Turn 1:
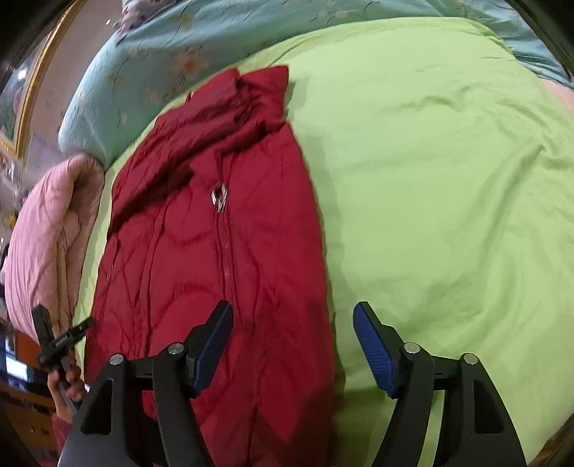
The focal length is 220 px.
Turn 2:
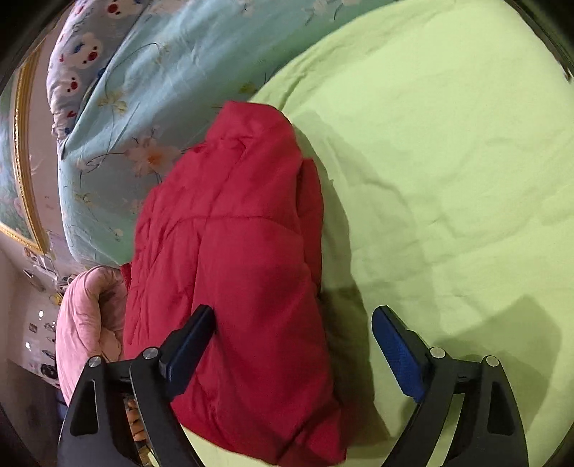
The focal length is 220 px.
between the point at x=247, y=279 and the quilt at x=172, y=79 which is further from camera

The quilt at x=172, y=79.

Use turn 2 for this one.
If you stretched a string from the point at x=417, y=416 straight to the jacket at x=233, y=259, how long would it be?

10.3 centimeters.

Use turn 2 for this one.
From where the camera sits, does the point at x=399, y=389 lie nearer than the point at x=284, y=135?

Yes.

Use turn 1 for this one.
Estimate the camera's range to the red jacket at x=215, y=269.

17.1 centimeters.

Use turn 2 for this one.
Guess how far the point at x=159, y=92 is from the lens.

21.5 centimeters.

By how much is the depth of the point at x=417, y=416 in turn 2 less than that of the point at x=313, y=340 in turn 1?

6.6 centimeters.

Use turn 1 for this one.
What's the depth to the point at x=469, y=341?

9.1 centimeters.

